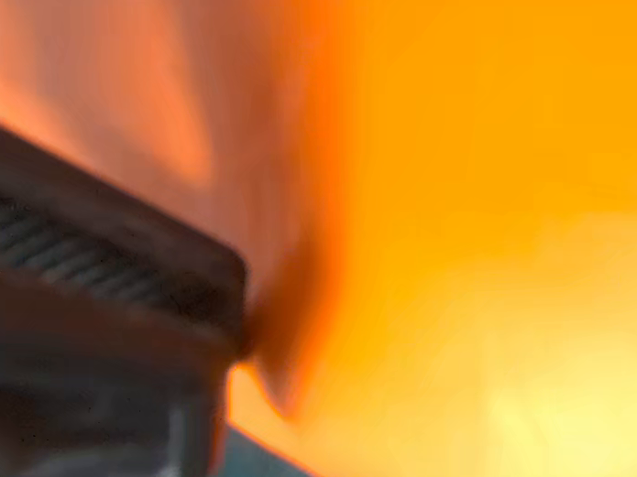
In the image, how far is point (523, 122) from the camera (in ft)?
0.148

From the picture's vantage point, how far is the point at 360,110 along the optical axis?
57 mm

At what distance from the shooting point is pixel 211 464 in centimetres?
5.9

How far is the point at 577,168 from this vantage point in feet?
0.141

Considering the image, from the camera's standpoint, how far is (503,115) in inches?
1.82

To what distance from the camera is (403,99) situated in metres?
0.053

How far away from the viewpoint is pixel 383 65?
5.4 cm
